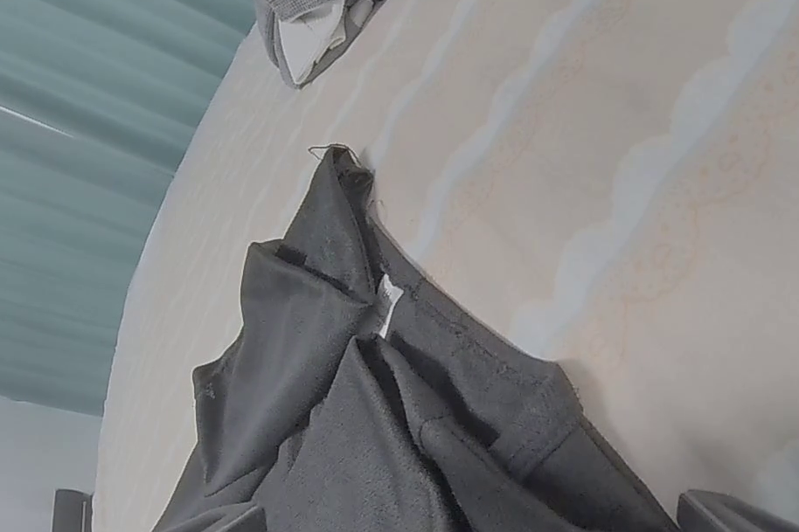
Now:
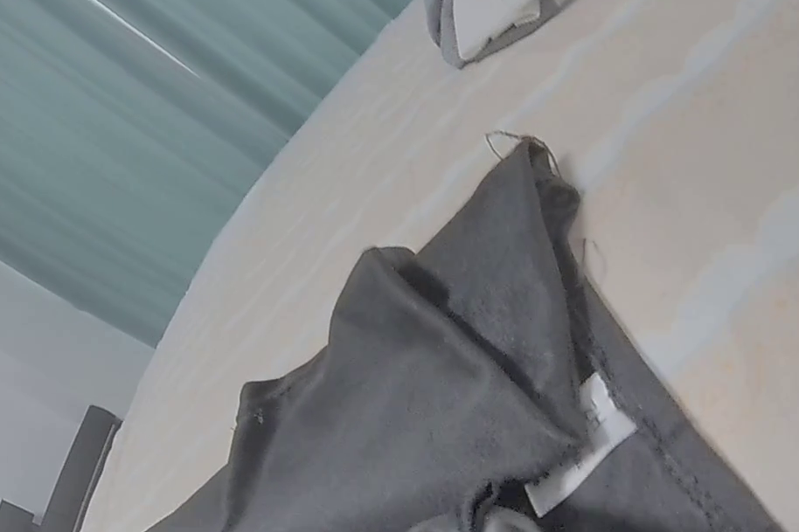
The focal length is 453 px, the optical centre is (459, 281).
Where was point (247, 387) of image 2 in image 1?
[196, 372]
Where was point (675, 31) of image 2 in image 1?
[419, 44]
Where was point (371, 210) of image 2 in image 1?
[255, 221]
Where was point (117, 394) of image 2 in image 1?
[79, 473]
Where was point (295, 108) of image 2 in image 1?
[174, 144]
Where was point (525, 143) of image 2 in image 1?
[332, 149]
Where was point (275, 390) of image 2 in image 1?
[217, 368]
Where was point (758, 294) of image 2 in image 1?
[444, 206]
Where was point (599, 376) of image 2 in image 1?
[382, 275]
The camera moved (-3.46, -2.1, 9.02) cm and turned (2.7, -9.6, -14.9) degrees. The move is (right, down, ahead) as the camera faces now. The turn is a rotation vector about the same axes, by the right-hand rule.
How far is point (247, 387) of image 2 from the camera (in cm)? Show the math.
In image 1: (196, 372)
Lens distortion: too large to triangulate
Depth ≈ 22.3 cm
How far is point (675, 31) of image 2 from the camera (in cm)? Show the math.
In image 1: (419, 44)
Lens distortion: too large to triangulate
Depth ≈ 15.8 cm
